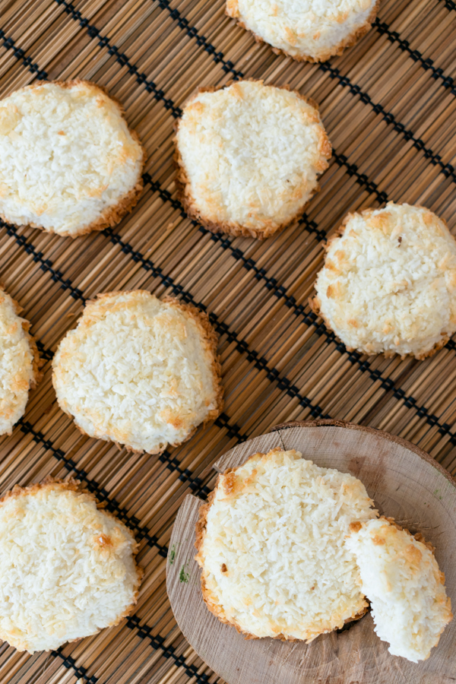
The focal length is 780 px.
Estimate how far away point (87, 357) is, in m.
0.296
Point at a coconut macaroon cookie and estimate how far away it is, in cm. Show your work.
Position in the image: (281, 546)
Endpoints: (281, 638), (283, 452)
Apparent span = √((283 − 281)² + (638 − 452)²) = 186 px
True span ≈ 6.6 cm
Depth = focal length × true span / apparent span = 780 × 6.6 / 186 = 27.7 cm
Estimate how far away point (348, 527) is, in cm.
27.5
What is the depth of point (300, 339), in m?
0.313
